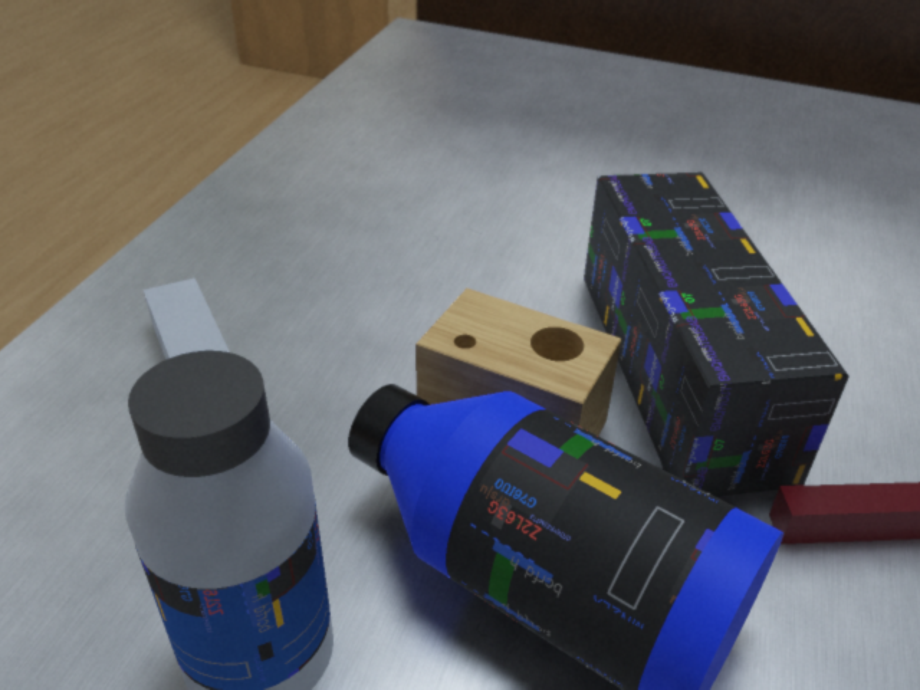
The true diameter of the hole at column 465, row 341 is 9 mm.
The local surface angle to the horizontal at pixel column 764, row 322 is 0 deg.
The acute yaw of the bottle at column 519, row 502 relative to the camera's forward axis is 53 deg.
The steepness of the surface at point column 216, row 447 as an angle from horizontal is 90 deg.
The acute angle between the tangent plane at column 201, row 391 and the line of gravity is 90 deg.
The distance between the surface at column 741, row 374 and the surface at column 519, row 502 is 97 mm.
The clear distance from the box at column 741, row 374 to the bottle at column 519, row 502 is 29 mm.
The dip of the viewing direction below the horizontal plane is 40 deg.
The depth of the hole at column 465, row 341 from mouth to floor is 6 mm.
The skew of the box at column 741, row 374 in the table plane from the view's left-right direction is 82 deg.
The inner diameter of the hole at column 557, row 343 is 21 mm.
